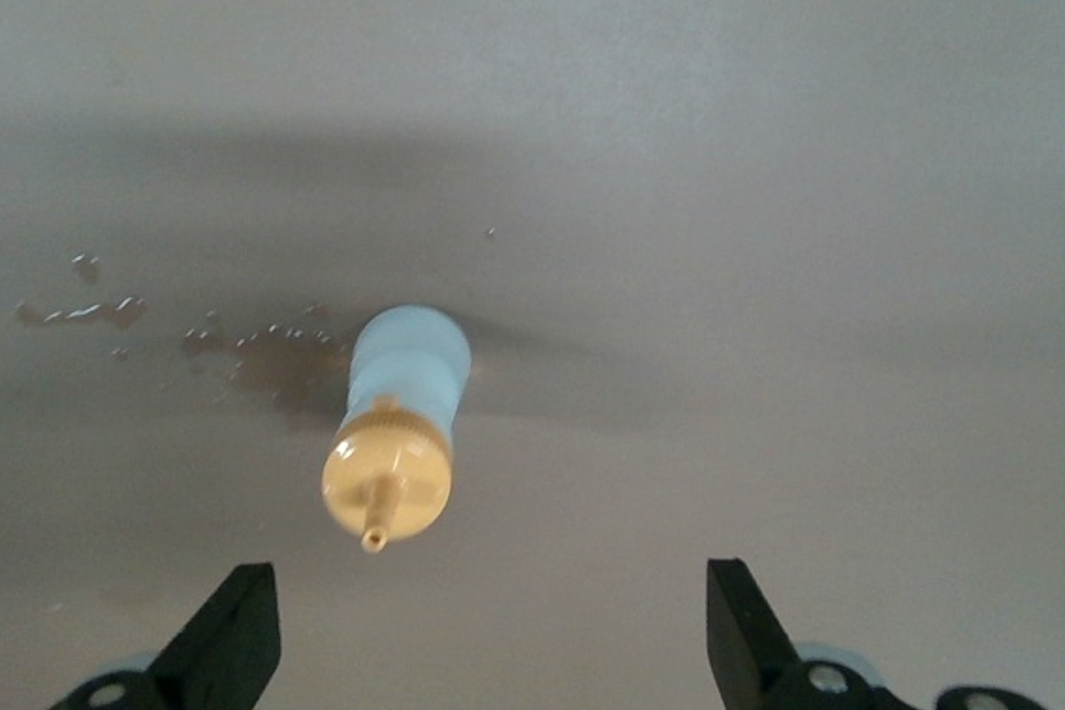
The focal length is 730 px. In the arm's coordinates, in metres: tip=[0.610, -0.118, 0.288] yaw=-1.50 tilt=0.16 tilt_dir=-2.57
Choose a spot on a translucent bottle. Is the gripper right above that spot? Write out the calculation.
Translucent bottle: at (384, 481)
Going straight down, the gripper lands at: (482, 279)
Error right in the image ≈ -0.044 m
Error up in the image ≈ -0.048 m
Image right, in the arm's axes = (cos(yaw), sin(yaw)) = (cos(-1.50), sin(-1.50)) = (0.071, -0.997)
Image up, in the arm's axes = (-sin(yaw), cos(yaw)) = (0.997, 0.071)
Move = error right × image right + error up × image up = -0.044 × (0.071, -0.997) + (-0.048) × (0.997, 0.071) = (-0.051, 0.040) m
Goal = tip + move = (0.610, -0.118) + (-0.051, 0.040) = (0.559, -0.078) m
Distance to move = √((-0.051)² + 0.040²) = 0.065 m
Lined up (within 0.02 m)? 0.065 ≥ 0.02, so no
